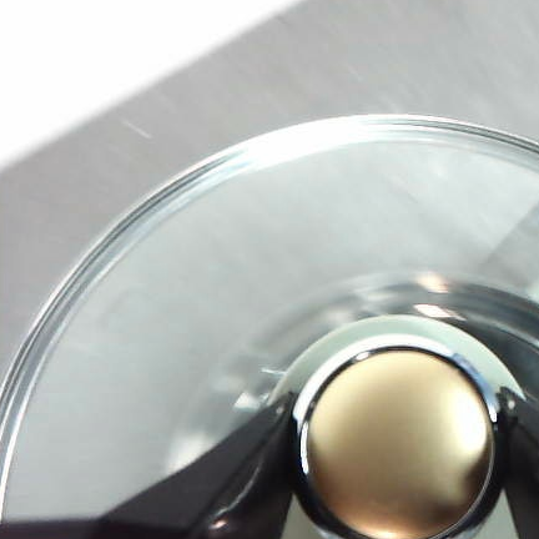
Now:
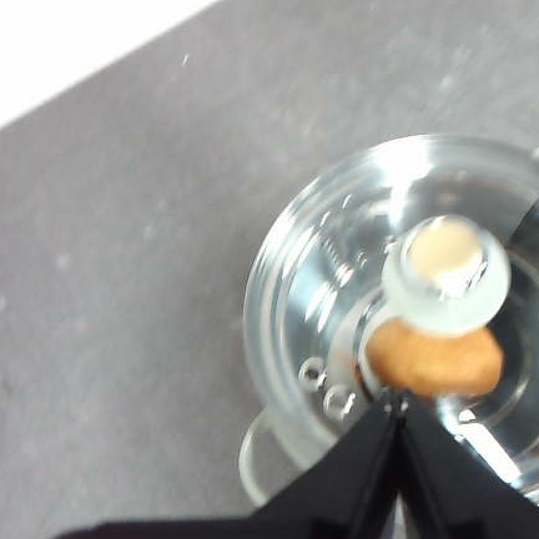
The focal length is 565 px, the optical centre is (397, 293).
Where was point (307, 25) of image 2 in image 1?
[280, 92]
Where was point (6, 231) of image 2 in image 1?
out of view
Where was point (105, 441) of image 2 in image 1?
out of view
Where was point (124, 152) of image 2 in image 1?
[55, 238]
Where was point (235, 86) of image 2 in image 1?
[192, 161]
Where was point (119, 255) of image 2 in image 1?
hidden
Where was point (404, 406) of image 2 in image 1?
on the gripper
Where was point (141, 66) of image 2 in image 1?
[86, 135]
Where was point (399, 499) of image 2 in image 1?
on the gripper
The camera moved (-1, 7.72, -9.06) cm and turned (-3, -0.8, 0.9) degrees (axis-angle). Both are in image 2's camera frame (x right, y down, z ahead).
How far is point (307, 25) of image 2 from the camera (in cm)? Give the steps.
In image 1: (280, 92)
Lens distortion: small
Without the rotation = (280, 92) rotated by (3, 0.8, -0.9) degrees = (282, 60)
Shift in y = 60 - 25 = 35 px
Pixels from centre = 60 - 293 = -233 px
Depth = (focal length * move down - pixels from centre * move ahead) / shift = (565 * 7.72 - (-233) * (-9.06)) / 35 = (4361.8 - 2110.98) / 35 = 2250.82 / 35 = 64.3 cm
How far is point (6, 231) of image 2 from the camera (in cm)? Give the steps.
In image 1: out of view, so can't triangulate
Depth by eye: about 56.4 cm
